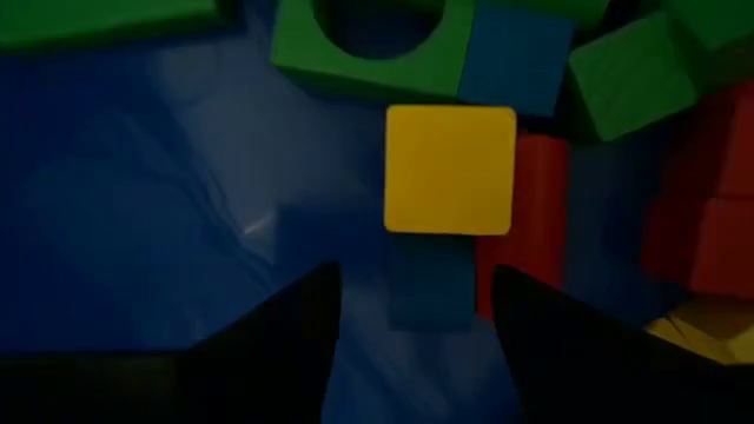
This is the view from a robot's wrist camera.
Aiming the tool tip at the square yellow brick at pixel column 449, row 169 without moving forward requires 0.6 centimeters to the right and 3.3 centimeters up.
